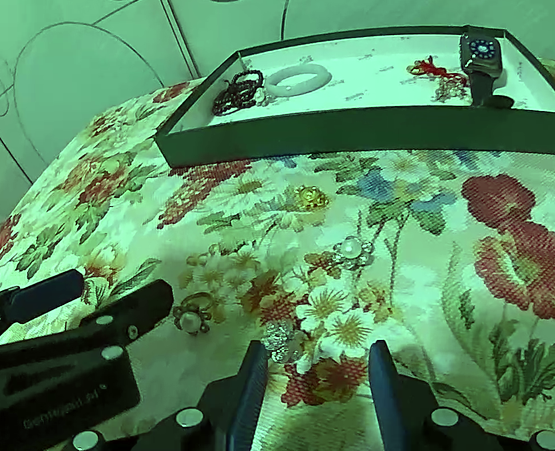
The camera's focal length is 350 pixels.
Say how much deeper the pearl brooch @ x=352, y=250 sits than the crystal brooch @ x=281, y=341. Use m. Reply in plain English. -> My estimate is 0.030 m.
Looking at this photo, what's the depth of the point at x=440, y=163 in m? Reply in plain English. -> 0.212 m from the camera.
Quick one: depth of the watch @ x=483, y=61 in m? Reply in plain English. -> 0.251 m, roughly.
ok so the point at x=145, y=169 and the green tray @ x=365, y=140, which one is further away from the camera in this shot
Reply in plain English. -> That would be the point at x=145, y=169.
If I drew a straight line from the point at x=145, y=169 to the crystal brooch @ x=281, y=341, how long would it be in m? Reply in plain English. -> The distance is about 0.245 m.
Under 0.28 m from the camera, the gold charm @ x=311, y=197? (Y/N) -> Y
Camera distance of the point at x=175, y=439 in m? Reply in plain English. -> Roughly 0.068 m from the viewpoint.
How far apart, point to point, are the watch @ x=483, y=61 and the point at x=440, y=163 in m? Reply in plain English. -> Looks like 0.137 m.
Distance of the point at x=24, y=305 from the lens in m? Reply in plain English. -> That's 0.156 m.
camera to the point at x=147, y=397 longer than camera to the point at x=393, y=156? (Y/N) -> N
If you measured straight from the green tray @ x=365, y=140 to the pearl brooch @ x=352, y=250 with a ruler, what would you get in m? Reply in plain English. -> Just about 0.095 m.
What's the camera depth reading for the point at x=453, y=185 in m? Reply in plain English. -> About 0.196 m.
